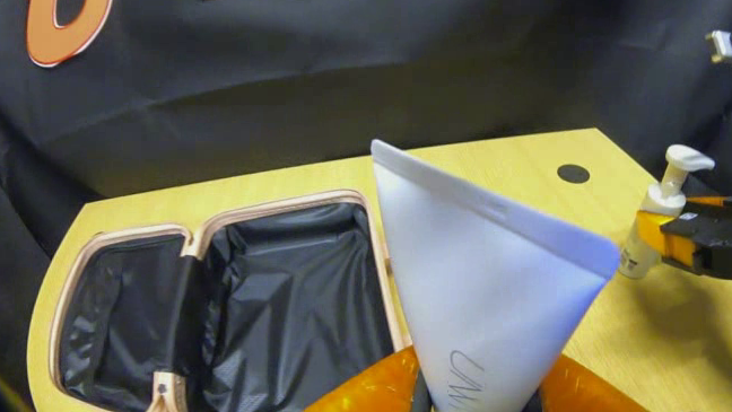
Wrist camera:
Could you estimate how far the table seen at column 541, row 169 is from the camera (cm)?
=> ~48.0 cm
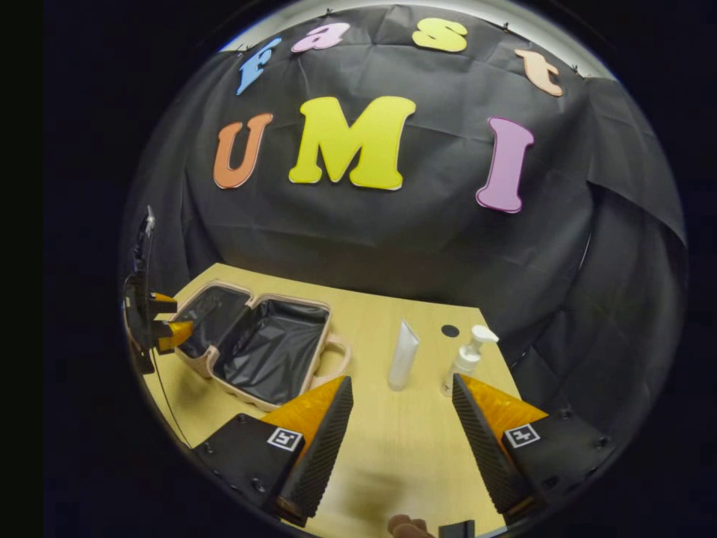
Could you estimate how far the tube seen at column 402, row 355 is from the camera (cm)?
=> ~39.8 cm
